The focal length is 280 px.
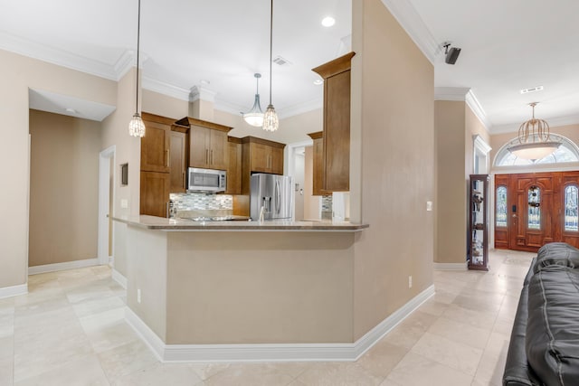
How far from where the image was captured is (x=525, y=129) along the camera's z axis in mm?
6785

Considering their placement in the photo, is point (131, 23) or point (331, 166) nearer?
point (331, 166)

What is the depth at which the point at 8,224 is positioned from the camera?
3.63 m

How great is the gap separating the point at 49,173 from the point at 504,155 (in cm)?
994

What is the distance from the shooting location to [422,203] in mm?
3447

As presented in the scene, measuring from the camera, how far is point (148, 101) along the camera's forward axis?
190 inches

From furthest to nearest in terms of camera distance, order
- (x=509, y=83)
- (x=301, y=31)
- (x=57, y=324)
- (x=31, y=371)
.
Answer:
(x=509, y=83) > (x=301, y=31) > (x=57, y=324) > (x=31, y=371)

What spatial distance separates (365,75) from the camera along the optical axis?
7.91 ft

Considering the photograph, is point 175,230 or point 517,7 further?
point 517,7

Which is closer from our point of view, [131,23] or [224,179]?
[131,23]

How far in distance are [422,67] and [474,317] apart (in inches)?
116

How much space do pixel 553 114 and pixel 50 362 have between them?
909 cm

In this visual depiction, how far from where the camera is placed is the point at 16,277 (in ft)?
12.1

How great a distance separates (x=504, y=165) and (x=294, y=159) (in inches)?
216

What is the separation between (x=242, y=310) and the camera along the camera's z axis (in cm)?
221

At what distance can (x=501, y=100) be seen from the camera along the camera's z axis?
5469 millimetres

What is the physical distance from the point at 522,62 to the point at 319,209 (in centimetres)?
415

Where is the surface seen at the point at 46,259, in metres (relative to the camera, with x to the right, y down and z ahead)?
(-4.08, 1.12, 4.78)

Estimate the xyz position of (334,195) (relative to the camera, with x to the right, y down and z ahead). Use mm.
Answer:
(618, 37, 3924)

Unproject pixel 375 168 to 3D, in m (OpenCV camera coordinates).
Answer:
(0.77, -0.22, 2.55)

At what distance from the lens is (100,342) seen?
2.50m

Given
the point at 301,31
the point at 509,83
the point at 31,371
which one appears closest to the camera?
the point at 31,371

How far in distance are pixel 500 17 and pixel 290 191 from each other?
4.26 meters
